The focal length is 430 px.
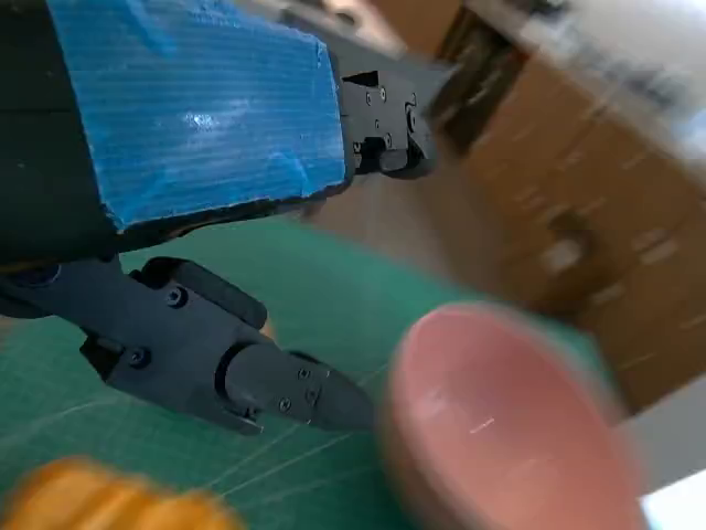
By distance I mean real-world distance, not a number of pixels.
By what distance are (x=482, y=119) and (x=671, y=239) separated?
1486mm

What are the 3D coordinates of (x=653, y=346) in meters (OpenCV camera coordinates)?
(1.120, 0.290, 1.589)

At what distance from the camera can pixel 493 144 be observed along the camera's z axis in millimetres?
2586

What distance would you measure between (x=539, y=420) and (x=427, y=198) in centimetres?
207.3

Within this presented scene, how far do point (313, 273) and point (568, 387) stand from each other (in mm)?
262

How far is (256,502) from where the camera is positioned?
277 mm

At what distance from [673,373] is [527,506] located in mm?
1562

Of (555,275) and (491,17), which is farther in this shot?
(491,17)

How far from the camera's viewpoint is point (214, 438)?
294mm

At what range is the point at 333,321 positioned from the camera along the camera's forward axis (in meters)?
0.424

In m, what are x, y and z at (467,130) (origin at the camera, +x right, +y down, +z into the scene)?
(0.780, -0.923, 2.910)

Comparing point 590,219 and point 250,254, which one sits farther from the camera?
point 590,219

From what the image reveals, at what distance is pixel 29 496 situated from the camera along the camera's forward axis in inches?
7.88

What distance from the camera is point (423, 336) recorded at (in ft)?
1.132

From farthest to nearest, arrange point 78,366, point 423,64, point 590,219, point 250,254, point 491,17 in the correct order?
point 491,17
point 590,219
point 423,64
point 250,254
point 78,366

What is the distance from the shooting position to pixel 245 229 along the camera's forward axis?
1.532 feet

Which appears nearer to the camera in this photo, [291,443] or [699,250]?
[291,443]

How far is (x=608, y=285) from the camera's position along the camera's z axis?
5.851ft

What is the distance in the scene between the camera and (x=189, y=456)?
279mm

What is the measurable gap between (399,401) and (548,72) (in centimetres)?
251.6

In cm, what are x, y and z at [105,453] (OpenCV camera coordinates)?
(-14.9, 11.2, 26.0)

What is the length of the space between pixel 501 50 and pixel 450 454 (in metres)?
2.968

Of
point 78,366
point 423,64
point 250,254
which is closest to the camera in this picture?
point 78,366
